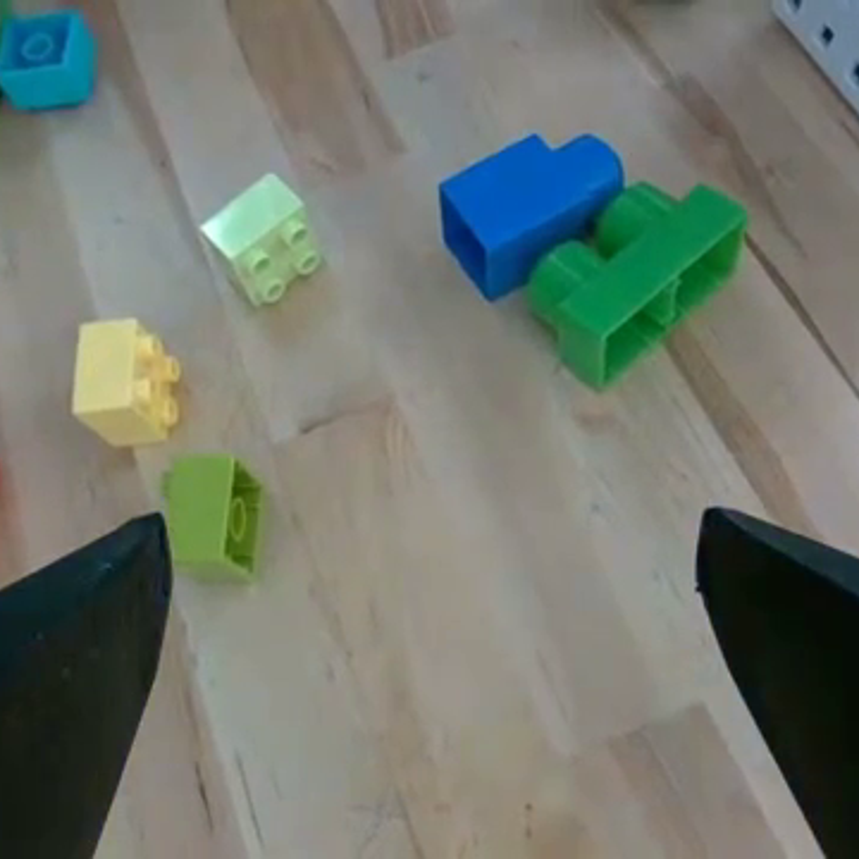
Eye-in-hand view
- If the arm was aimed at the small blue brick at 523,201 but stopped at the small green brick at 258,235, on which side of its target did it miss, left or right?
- Left
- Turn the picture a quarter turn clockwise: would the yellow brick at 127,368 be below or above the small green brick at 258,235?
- Above
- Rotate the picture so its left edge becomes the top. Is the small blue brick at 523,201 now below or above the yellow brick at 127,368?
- Below
